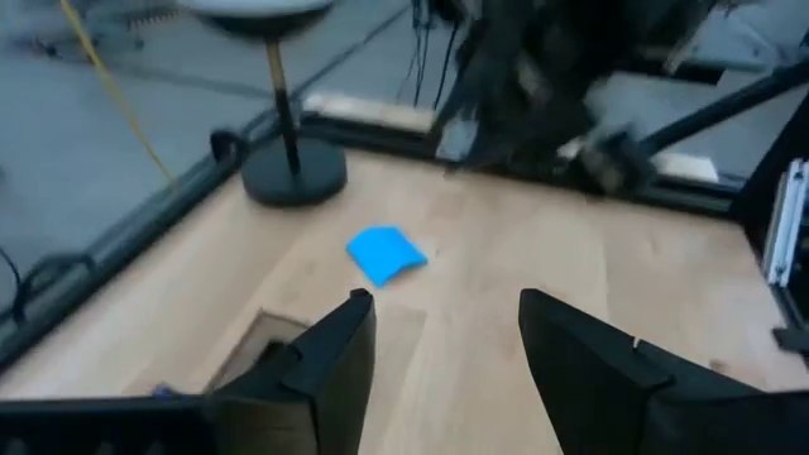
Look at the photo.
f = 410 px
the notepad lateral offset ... Left: 3.8 centimeters
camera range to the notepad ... 49.2 centimeters
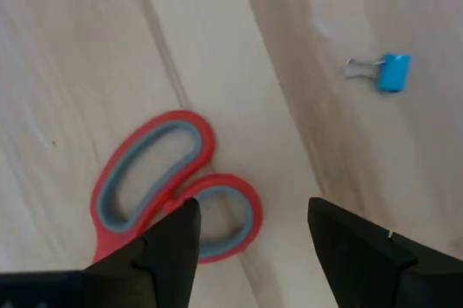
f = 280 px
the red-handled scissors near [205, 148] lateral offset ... Left: 2.0 centimeters
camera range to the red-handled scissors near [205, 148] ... 12.7 centimeters
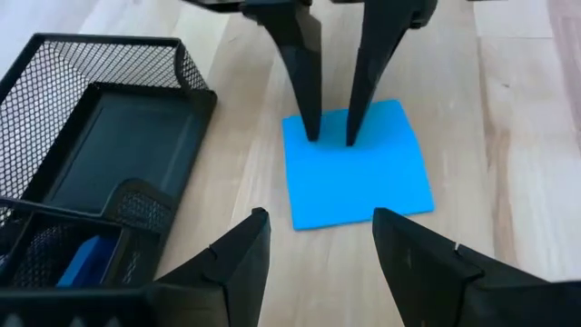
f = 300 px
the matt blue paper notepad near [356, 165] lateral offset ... Right: 2.7 centimeters
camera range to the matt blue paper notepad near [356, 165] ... 17.3 centimeters
